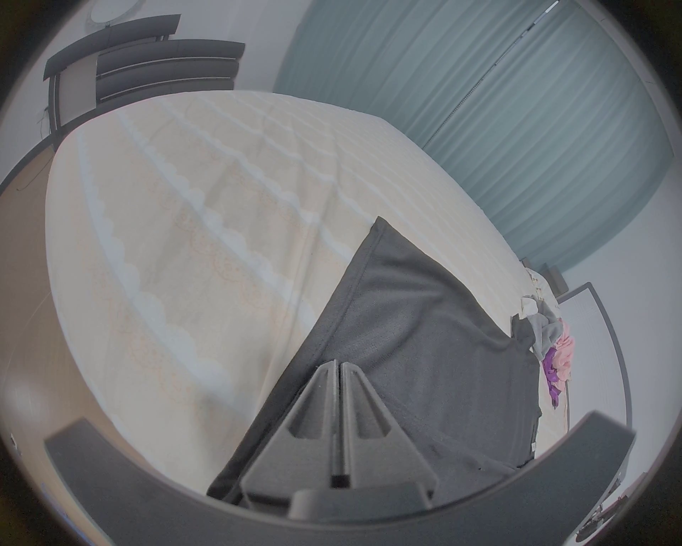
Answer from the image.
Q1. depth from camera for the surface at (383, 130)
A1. approximately 71.3 cm

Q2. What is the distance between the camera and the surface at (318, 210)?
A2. approximately 19.3 cm

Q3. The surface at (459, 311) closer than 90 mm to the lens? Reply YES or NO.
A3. NO

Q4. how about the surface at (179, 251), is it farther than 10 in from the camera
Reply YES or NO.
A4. NO

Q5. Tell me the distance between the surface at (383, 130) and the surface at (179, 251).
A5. approximately 93.9 cm

